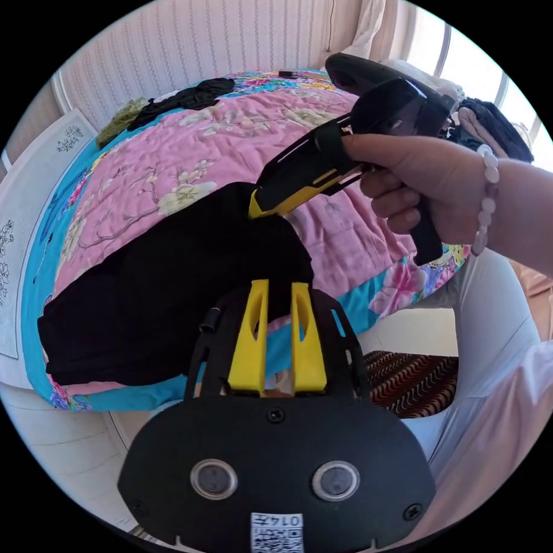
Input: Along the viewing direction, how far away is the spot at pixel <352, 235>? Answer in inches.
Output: 9 inches
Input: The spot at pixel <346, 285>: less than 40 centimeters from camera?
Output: Yes
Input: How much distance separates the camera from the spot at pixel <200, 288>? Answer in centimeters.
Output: 20 centimeters
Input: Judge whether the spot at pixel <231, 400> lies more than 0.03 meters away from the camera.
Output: Yes
